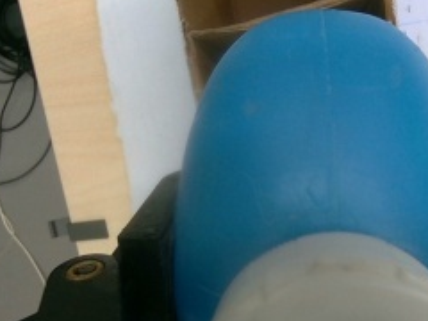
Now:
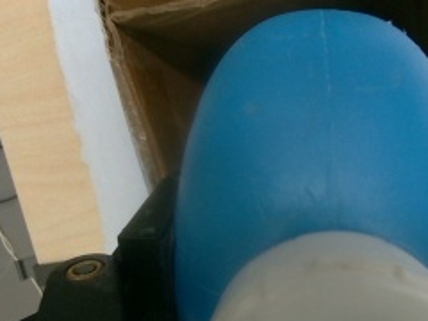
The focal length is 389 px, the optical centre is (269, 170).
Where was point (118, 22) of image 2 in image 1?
[195, 37]
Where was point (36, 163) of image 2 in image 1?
[76, 137]
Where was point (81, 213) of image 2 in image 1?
[111, 179]
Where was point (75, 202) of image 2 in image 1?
[107, 170]
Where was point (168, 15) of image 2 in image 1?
[223, 33]
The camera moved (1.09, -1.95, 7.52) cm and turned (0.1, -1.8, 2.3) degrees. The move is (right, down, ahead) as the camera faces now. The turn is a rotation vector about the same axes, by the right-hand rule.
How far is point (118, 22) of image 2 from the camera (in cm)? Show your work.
Match in image 1: (195, 37)
Lens distortion: small
Corrected for the turn = (195, 37) rotated by (-0.1, 1.8, -2.3) degrees = (202, 41)
Disparity in x = 202 − 118 = 84 px
Pixels from centre = 202 − 269 = -67 px
Depth = (focal length × move right − pixels from centre × move ahead) / disparity = (389 × 1.09 − (-67) × 7.52) / 84 = (424.01 − (-503.84)) / 84 = 927.85 / 84 = 11.0 cm
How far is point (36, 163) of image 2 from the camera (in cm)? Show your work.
Match in image 1: (76, 137)
Lens distortion: small
Corrected for the turn = (76, 137) rotated by (-0.1, 1.8, -2.3) degrees = (90, 146)
Disparity in x = 90 − 36 = 54 px
Pixels from centre = 90 − 269 = -179 px
Depth = (focal length × move right − pixels from centre × move ahead) / disparity = (389 × 1.09 − (-179) × 7.52) / 54 = (424.01 − (-1346.08)) / 54 = 1770.09 / 54 = 32.8 cm
